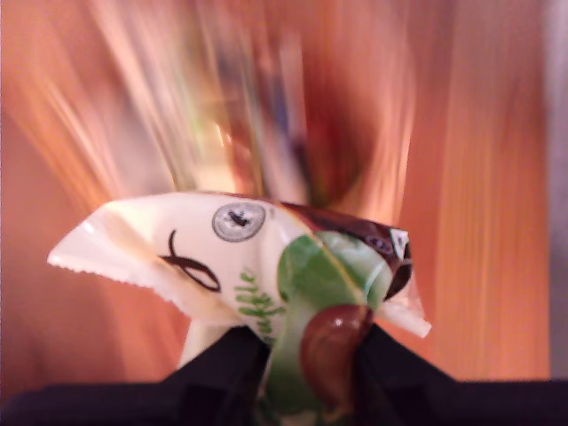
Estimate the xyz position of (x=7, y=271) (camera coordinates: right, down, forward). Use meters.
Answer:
(-0.221, 0.042, 0.315)

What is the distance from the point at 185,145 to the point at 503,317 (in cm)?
26.5

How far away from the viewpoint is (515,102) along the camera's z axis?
32.7cm

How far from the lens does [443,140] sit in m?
0.324

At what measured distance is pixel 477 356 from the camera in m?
0.294

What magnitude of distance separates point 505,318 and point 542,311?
28mm

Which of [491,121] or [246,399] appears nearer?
[246,399]

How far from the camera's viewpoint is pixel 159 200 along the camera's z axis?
0.107 meters

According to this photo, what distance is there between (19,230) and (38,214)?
19mm

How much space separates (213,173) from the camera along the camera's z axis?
0.288m

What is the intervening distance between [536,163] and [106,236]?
32.8cm

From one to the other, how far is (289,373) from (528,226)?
29.1 cm

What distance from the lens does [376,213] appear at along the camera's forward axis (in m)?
0.312

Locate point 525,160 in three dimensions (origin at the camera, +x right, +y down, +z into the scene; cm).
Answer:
(18.7, -4.6, 32.0)

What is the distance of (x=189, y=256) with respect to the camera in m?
0.097

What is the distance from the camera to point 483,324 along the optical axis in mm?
298

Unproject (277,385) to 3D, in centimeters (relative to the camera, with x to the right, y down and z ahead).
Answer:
(-0.3, 3.6, 8.7)

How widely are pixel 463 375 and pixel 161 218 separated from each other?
27.1 centimetres

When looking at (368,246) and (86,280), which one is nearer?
(368,246)

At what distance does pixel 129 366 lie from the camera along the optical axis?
300 mm

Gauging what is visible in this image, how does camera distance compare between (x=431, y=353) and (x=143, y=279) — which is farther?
(x=431, y=353)
